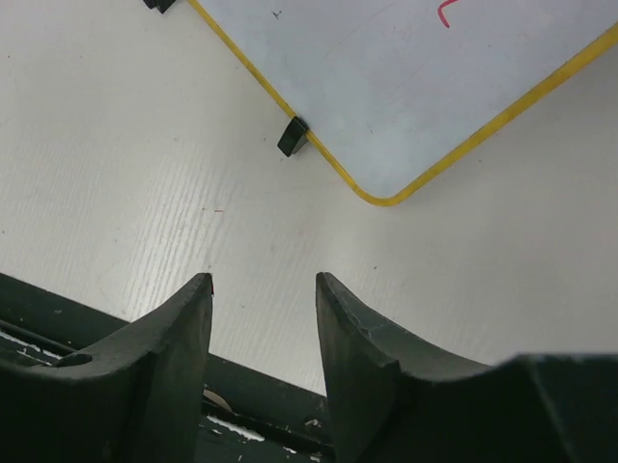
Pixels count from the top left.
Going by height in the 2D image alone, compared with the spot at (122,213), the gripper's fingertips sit lower.
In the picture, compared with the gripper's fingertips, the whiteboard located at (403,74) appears higher.
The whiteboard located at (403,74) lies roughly 14.3 cm from the fingertips.
